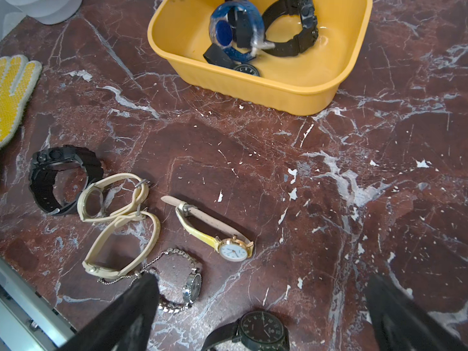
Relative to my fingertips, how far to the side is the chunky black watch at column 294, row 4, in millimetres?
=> 42 millimetres right
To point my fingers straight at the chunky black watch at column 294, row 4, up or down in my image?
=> up
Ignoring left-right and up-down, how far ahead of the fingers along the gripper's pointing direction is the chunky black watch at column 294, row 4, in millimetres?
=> about 284 millimetres
